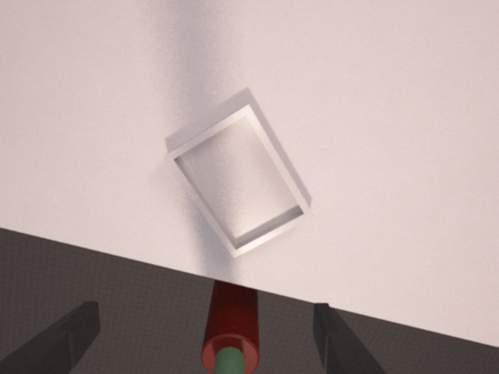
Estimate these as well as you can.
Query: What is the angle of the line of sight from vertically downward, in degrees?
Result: 19°
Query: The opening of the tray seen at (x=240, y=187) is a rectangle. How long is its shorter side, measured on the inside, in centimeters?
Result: 10 cm
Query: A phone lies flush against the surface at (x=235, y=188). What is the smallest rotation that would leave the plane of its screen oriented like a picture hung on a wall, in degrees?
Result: 90°
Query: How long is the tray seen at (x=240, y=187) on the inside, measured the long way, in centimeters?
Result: 14 cm
